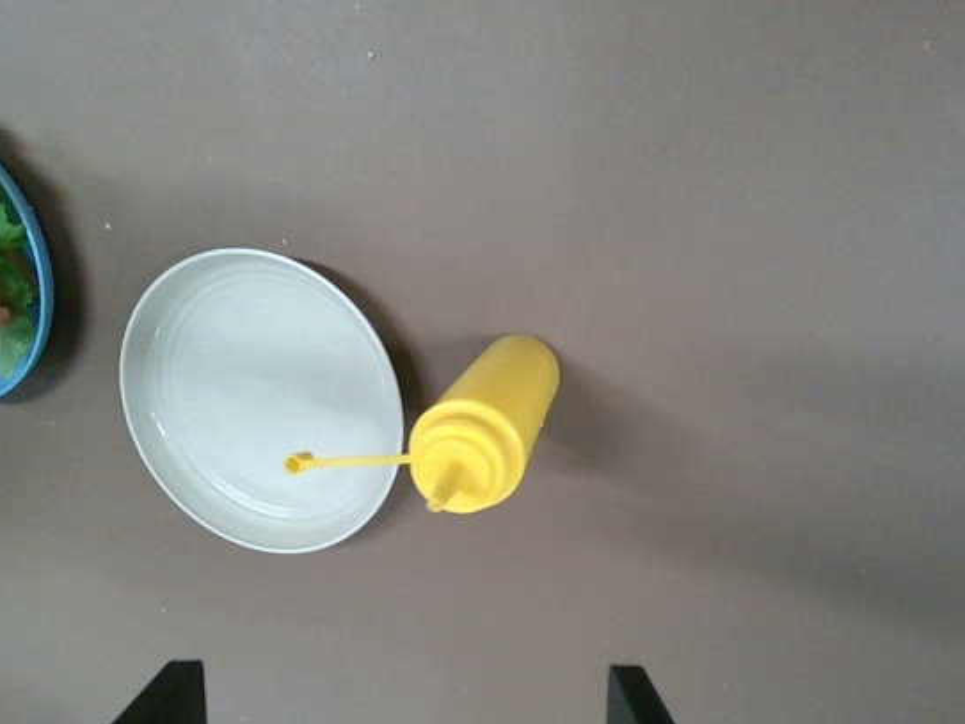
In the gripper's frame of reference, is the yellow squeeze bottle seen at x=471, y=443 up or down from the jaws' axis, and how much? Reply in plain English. Shift 42 mm up.
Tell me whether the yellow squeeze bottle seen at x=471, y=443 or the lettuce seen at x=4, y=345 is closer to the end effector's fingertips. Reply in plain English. The yellow squeeze bottle, it's closer.
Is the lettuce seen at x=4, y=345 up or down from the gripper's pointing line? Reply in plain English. Move up.
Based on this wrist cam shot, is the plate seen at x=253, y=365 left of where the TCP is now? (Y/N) Y
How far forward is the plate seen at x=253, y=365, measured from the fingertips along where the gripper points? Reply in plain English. 288 mm from the fingertips.
